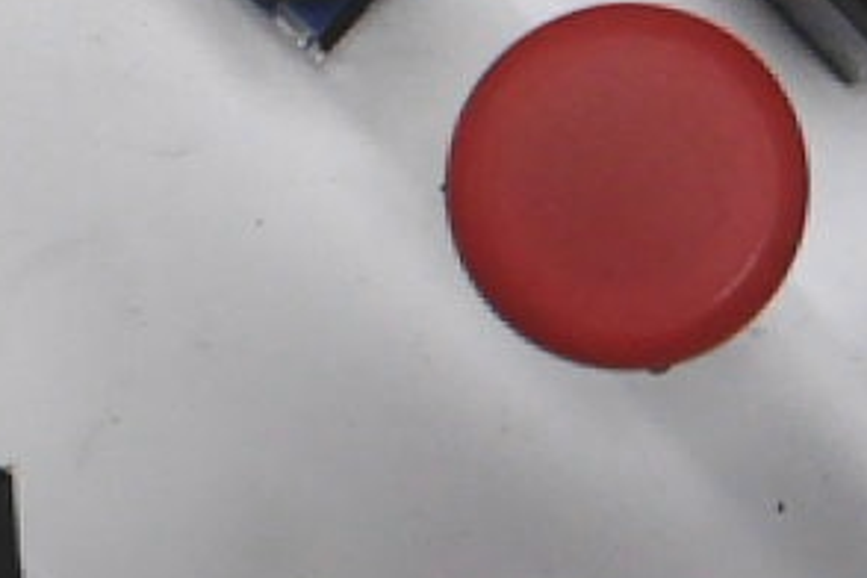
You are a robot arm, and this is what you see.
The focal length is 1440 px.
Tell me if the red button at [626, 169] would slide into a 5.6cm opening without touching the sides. Yep.
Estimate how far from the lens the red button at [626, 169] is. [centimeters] It's 15.0cm away.
